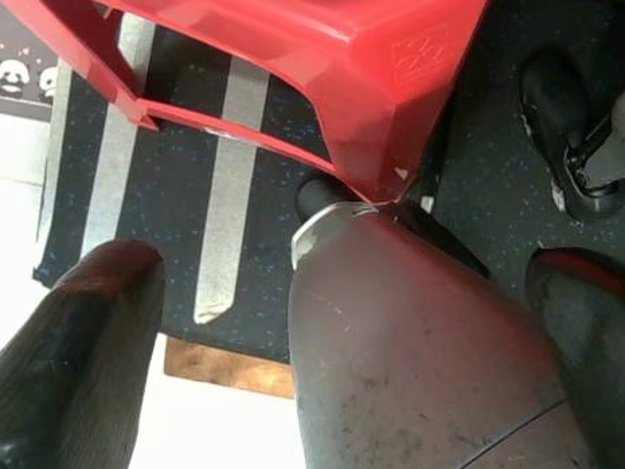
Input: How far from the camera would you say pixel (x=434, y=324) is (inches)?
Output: Close to 5.1 inches.
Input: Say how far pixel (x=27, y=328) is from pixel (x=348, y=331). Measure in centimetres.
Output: Somewhere around 9.4 centimetres.
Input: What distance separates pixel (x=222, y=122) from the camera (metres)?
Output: Pixel (x=222, y=122) sits about 0.578 metres away.
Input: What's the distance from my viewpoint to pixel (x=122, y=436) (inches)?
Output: It's about 3.1 inches away.
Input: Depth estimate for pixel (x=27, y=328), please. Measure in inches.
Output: About 2.6 inches.
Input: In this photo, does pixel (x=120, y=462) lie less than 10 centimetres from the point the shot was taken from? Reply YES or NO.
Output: YES
